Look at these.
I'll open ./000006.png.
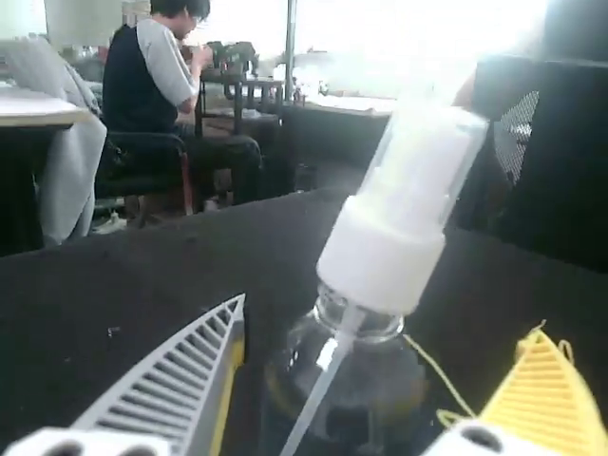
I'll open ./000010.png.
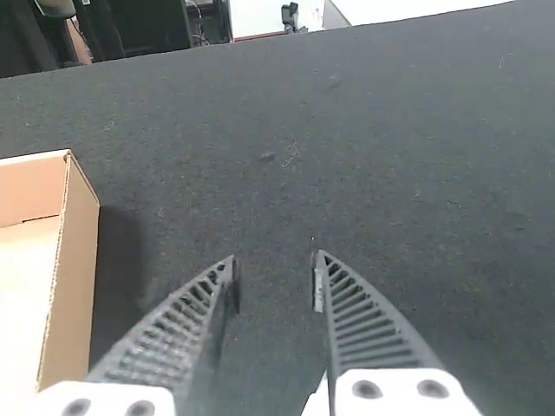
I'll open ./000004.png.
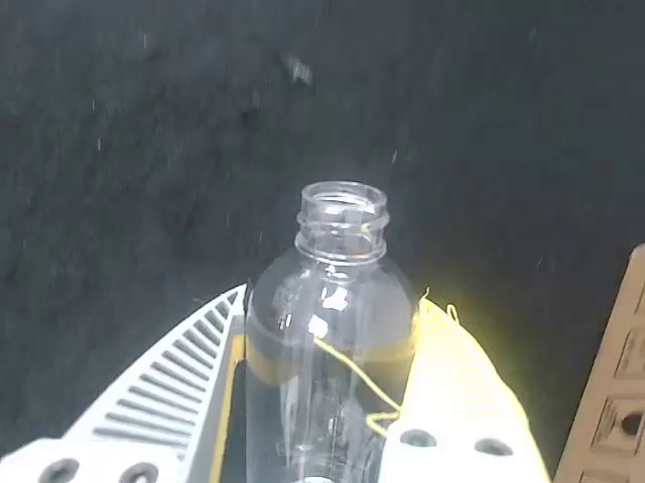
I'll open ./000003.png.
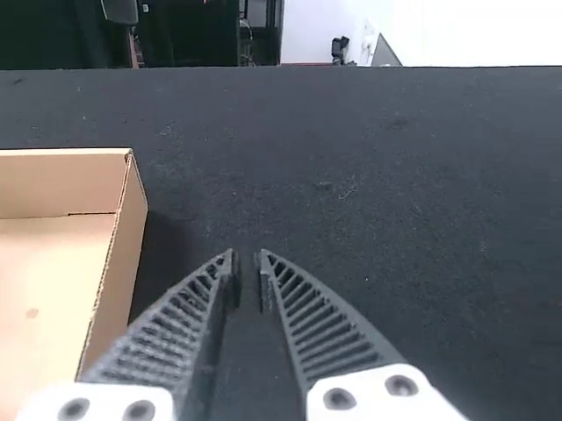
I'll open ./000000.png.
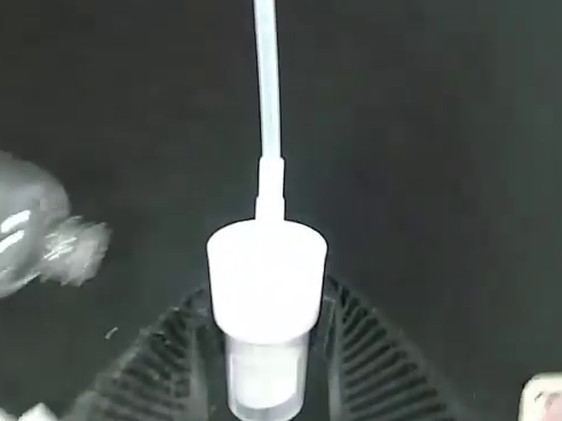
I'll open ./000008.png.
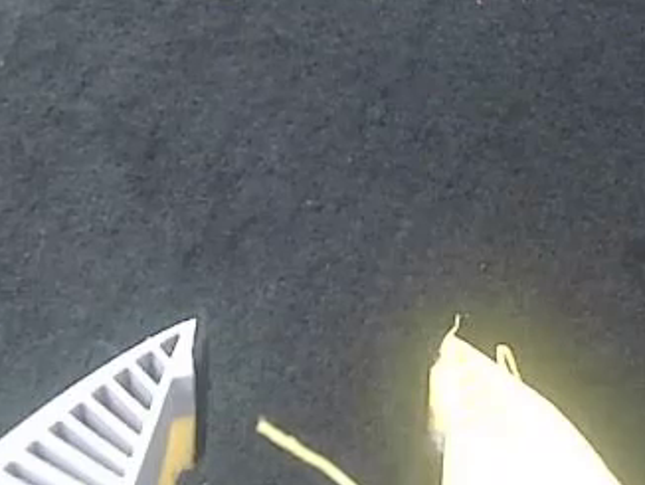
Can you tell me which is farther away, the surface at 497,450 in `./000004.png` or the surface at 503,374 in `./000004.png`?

The surface at 503,374 in `./000004.png`.

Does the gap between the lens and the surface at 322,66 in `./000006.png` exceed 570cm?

No.

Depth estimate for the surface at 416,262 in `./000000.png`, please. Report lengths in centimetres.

Approximately 25.8cm.

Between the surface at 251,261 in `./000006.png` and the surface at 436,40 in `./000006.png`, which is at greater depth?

The surface at 436,40 in `./000006.png`.

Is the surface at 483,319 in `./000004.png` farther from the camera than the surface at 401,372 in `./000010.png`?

Yes.

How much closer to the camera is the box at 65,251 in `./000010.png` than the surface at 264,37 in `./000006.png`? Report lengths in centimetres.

244.0cm.

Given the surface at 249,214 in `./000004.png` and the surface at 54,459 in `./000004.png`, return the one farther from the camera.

The surface at 249,214 in `./000004.png`.

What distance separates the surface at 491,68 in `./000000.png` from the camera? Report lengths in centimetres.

Approximately 27.6cm.

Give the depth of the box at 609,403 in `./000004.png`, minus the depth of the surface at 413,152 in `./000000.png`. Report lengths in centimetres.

-7.1cm.

